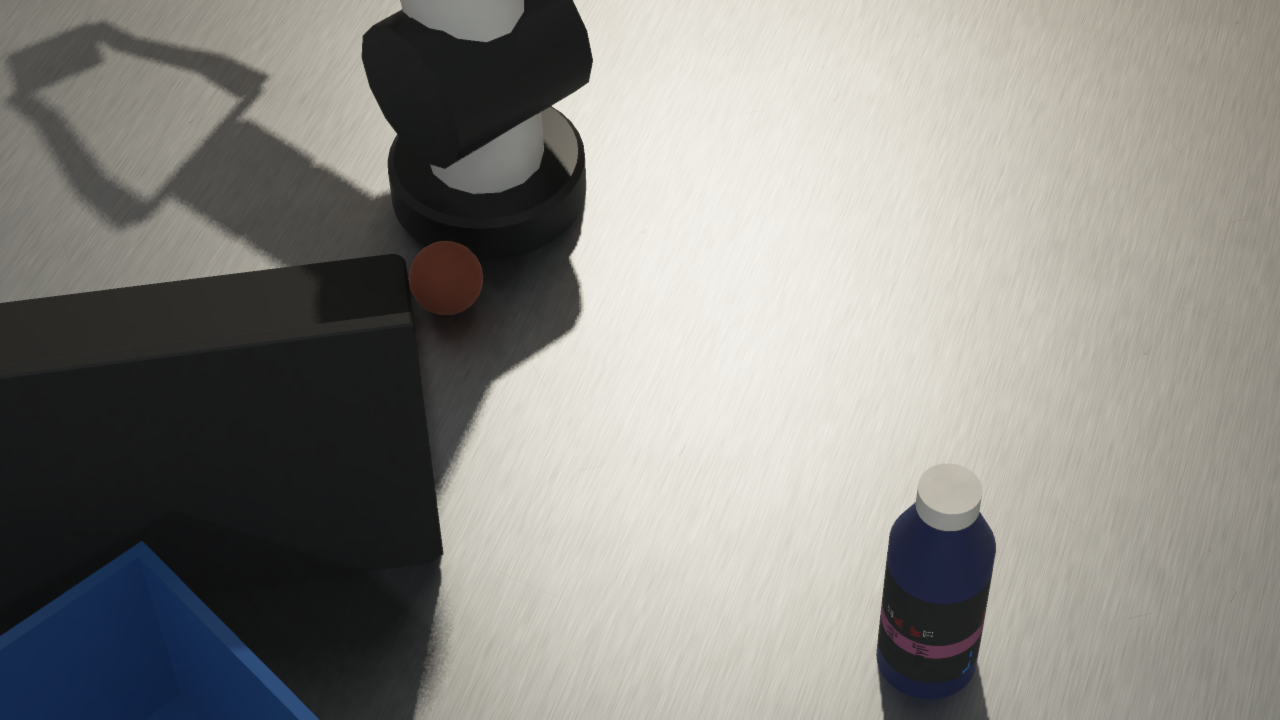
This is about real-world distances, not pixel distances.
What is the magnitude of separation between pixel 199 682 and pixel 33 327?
29.8 cm

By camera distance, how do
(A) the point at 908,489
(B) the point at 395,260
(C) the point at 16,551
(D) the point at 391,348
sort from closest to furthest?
(D) the point at 391,348 < (C) the point at 16,551 < (A) the point at 908,489 < (B) the point at 395,260

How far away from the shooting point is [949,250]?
4.441ft

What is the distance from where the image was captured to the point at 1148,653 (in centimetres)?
116.4

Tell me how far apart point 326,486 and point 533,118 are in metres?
0.294

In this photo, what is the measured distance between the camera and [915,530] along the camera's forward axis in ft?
3.517

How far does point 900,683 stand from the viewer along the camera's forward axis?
114.6 cm

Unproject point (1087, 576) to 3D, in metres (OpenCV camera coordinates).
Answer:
(0.235, 0.114, 1.196)

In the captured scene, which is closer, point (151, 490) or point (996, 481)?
point (151, 490)

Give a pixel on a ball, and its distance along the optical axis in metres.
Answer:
(445, 278), 1.294 metres

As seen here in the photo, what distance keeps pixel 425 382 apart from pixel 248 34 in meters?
0.331

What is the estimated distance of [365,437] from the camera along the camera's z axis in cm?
110.4

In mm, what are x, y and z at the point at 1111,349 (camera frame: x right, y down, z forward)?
(269, -6, 1300)

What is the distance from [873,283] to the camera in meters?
1.337

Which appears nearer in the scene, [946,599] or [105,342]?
[946,599]

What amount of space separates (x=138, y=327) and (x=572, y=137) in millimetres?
280

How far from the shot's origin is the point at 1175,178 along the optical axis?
4.563 ft

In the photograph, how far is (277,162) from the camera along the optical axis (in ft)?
4.635
